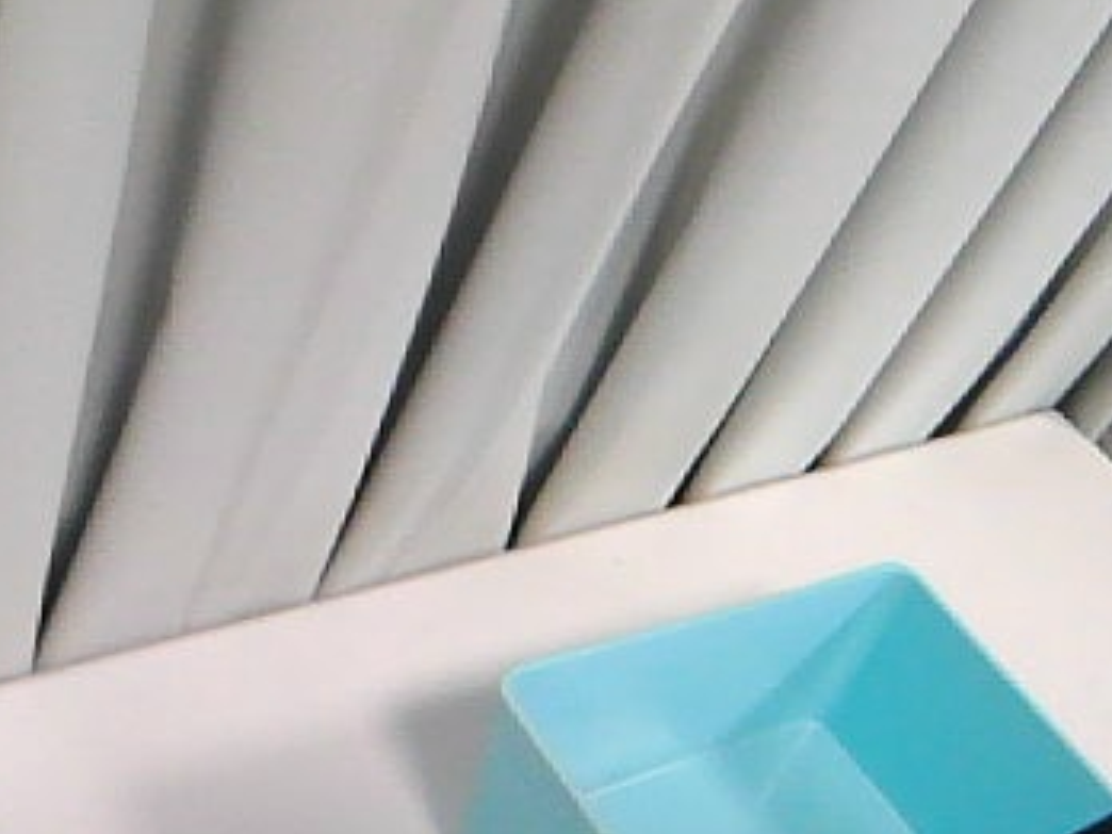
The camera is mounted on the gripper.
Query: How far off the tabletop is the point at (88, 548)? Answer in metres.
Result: It's 0.066 metres up.
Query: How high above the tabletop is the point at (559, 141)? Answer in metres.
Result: It's 0.252 metres up.
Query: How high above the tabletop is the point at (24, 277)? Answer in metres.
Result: It's 0.219 metres up.
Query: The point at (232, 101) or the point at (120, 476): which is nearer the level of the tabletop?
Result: It's the point at (120, 476).
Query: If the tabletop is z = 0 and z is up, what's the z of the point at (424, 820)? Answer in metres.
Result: Its height is 0.000 metres.
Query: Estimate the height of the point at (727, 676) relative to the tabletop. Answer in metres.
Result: It's 0.060 metres up.
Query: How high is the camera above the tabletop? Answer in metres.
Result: It's 0.519 metres up.
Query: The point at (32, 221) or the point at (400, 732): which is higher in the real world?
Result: It's the point at (32, 221).
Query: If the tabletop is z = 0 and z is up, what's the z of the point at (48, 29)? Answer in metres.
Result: Its height is 0.303 metres.
